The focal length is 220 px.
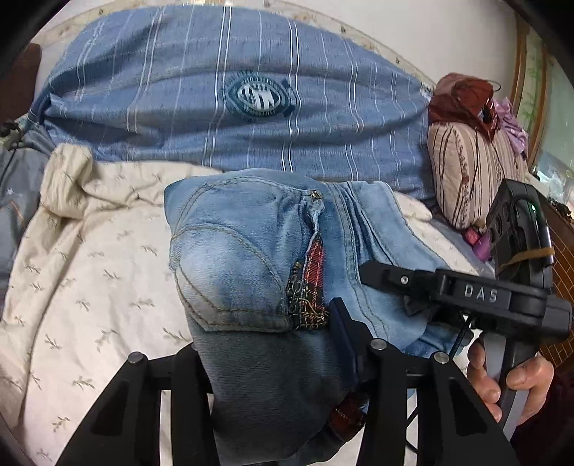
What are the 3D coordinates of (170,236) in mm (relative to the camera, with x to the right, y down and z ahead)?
(-144, -13, 248)

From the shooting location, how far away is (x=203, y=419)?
1.79 inches

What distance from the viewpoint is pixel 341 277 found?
14.4 centimetres

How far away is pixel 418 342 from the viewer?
12.1 cm

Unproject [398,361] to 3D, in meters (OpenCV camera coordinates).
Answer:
(0.041, 0.042, 0.065)

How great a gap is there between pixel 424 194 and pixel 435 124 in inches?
9.07

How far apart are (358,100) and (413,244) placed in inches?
18.32

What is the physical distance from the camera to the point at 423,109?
508 mm

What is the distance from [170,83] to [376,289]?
1.552 ft

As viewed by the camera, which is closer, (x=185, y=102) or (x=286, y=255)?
(x=286, y=255)

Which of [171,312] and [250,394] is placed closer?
[250,394]

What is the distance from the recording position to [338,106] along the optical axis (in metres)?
0.429

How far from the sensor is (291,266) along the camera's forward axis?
0.119m

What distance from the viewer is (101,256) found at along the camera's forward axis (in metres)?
0.189

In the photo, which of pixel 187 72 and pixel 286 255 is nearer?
pixel 286 255

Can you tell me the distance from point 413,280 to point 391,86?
627 millimetres

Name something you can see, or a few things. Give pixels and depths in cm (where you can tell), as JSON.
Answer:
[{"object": "cream bedsheet", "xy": [90, 272]}, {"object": "folded light-blue jeans", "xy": [251, 265]}, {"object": "large blue striped cushion", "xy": [233, 100], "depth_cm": 33.1}, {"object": "striped pillow", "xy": [474, 172]}]

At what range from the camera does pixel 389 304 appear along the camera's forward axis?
0.133 metres
